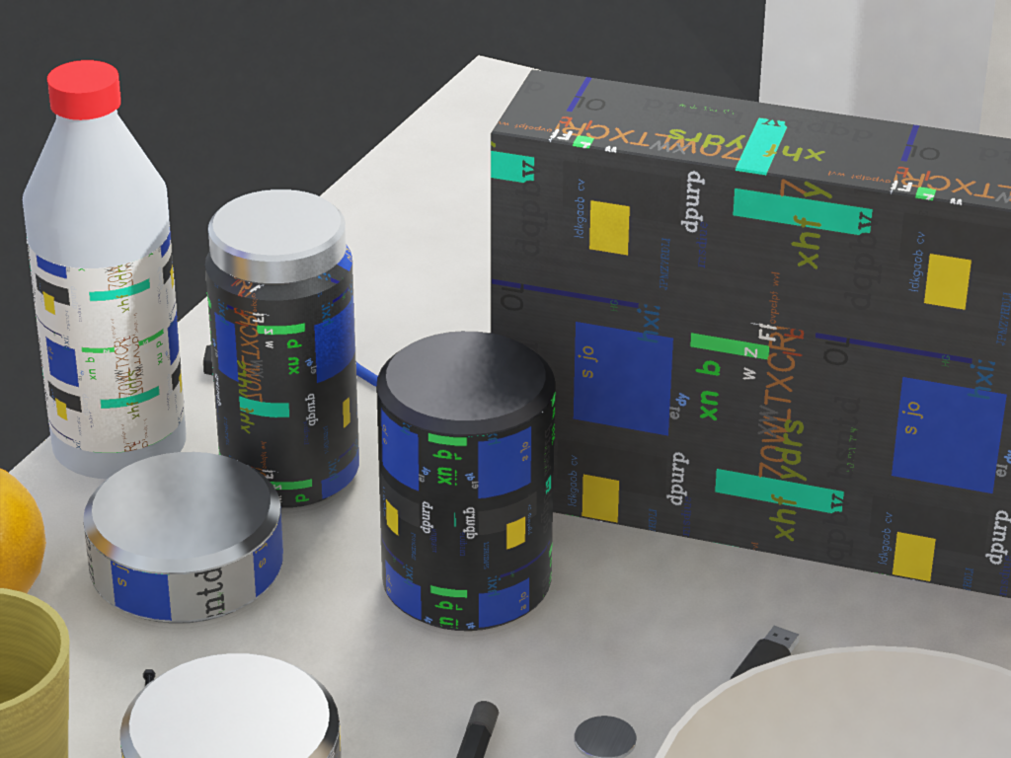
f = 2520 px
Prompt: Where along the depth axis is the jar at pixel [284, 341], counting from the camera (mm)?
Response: 1088 mm

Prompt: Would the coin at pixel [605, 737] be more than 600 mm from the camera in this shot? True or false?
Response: True

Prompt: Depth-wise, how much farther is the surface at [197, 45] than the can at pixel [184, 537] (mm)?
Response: 1908 mm

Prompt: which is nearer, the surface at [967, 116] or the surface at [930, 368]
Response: The surface at [930, 368]

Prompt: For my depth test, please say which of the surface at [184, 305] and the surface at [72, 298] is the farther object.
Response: The surface at [184, 305]

